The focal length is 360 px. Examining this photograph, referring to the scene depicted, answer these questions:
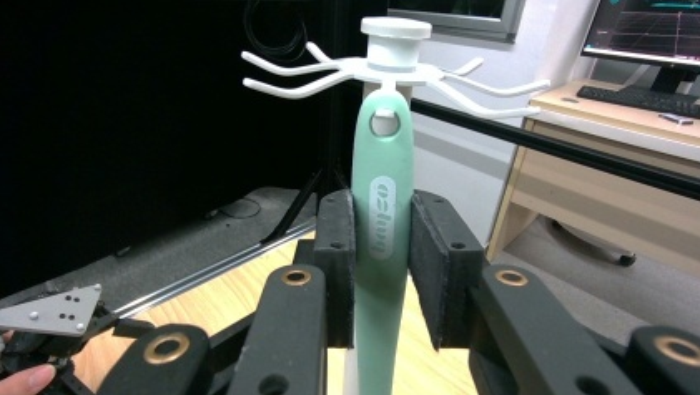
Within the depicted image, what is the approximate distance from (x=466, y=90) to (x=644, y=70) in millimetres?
829

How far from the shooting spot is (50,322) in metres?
0.315

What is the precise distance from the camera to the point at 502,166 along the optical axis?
142.2cm

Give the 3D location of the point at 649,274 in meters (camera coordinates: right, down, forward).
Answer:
(1.350, 0.349, 1.616)

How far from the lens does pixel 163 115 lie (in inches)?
54.34

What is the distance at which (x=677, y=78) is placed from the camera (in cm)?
130.6

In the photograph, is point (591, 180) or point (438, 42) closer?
point (591, 180)

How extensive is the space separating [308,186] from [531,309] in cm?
162.4

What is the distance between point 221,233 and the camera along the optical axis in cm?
176.3

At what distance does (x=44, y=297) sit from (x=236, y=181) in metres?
1.504

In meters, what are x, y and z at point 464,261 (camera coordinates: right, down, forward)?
(0.024, 0.013, 0.074)

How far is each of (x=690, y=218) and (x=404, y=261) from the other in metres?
1.409

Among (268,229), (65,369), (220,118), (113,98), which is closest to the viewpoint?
(65,369)

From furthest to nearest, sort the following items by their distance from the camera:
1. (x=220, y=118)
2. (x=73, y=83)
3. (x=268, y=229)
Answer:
(x=268, y=229), (x=220, y=118), (x=73, y=83)

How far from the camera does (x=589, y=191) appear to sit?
49.75 inches

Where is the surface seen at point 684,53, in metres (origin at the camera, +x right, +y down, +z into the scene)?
(1.127, -0.485, 1.213)

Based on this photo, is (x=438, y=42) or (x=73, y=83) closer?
(x=73, y=83)

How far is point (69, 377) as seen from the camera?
0.337 metres

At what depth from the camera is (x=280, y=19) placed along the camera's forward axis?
151.1 cm

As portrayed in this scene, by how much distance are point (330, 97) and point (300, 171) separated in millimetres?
740

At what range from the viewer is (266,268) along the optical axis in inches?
25.47

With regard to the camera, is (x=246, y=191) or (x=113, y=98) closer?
(x=113, y=98)

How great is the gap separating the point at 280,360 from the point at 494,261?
174.7 centimetres
